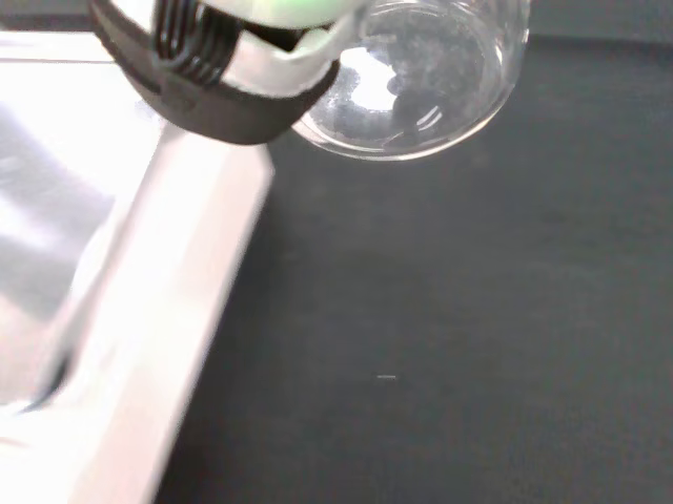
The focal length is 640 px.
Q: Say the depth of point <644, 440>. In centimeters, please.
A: about 21.8 centimeters
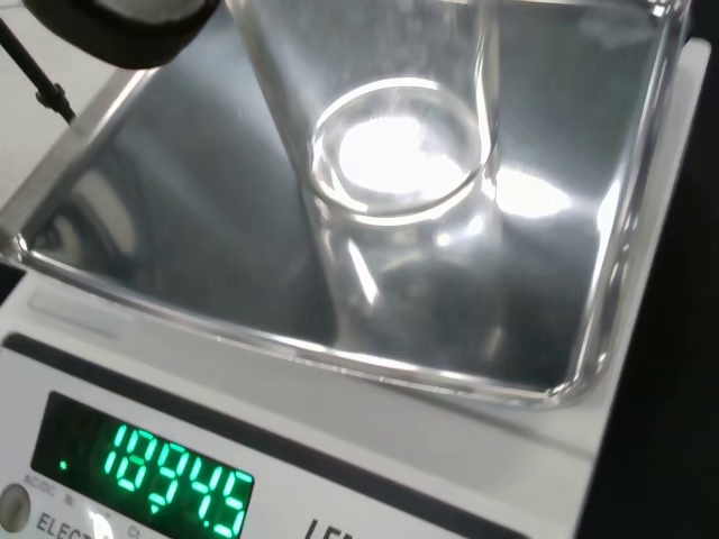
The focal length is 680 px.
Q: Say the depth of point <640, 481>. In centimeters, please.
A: about 20.7 centimeters
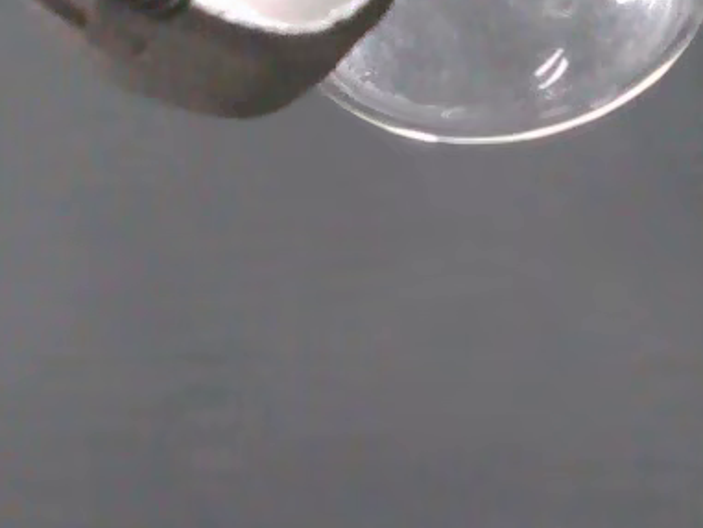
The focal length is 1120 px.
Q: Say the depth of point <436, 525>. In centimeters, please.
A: about 25.5 centimeters
